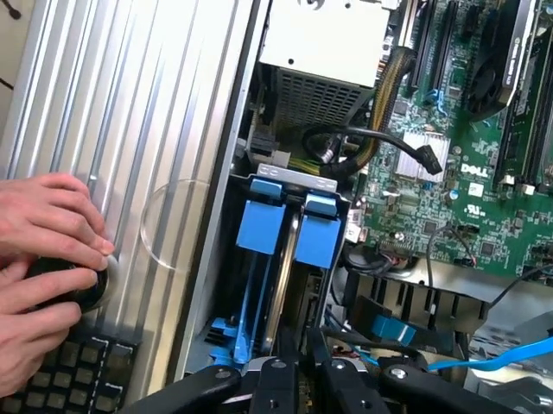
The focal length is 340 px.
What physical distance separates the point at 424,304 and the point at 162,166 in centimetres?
27.5

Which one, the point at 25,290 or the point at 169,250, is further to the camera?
the point at 169,250

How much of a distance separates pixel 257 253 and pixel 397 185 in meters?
0.181

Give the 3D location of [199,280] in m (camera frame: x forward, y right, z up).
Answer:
(0.173, -0.039, -0.036)

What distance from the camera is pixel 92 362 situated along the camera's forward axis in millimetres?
310

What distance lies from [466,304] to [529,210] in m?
0.149

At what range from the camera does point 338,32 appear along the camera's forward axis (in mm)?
180

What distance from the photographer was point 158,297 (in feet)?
1.138

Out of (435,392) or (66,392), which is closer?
(435,392)

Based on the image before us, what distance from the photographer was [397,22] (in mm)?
325

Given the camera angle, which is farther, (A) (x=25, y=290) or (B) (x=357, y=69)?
(A) (x=25, y=290)

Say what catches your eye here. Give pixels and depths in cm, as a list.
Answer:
- disk (278, 285): 19.5 cm
- keyboard (69, 371): 31.1 cm

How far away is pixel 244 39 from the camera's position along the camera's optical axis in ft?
0.578

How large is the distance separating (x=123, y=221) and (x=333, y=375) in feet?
1.022

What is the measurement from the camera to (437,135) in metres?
0.317

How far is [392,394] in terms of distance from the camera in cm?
9.1

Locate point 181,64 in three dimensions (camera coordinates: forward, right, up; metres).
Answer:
(0.355, -0.100, 0.155)

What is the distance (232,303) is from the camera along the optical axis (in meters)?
0.232
